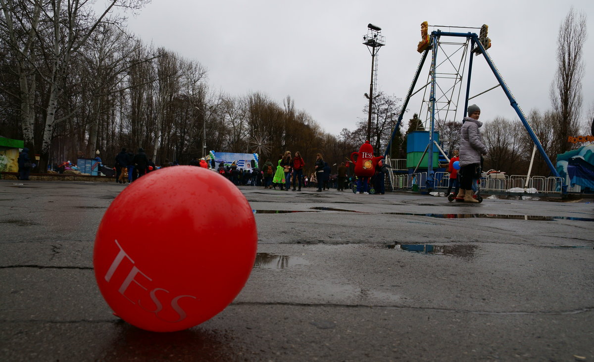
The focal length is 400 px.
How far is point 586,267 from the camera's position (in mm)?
3014

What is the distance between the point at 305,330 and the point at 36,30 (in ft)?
81.5

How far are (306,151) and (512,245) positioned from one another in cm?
5245

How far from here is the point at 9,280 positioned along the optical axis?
7.22 feet

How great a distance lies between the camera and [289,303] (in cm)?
195

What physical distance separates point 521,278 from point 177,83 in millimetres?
45131

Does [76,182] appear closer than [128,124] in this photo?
Yes

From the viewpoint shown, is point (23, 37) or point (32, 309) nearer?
point (32, 309)

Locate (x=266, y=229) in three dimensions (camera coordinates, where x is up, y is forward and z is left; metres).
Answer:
(-0.54, 4.45, 0.35)

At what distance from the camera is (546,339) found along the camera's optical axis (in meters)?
1.60

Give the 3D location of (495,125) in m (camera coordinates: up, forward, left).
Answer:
(8.36, 59.88, -29.77)

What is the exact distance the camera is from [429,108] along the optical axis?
24391 millimetres

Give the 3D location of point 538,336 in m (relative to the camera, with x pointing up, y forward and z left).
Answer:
(-0.64, 1.64, -0.99)

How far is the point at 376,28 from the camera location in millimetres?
34719

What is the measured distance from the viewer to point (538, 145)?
21000 mm

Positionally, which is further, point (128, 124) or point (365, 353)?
point (128, 124)

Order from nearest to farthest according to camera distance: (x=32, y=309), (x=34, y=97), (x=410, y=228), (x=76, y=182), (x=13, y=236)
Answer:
1. (x=32, y=309)
2. (x=13, y=236)
3. (x=410, y=228)
4. (x=76, y=182)
5. (x=34, y=97)

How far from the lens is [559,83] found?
103 feet

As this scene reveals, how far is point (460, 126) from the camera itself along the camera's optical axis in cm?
5947

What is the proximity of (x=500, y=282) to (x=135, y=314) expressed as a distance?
6.97 feet

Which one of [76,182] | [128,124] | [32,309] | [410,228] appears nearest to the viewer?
[32,309]

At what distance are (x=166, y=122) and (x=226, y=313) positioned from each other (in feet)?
149

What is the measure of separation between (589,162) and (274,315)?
77.2 feet
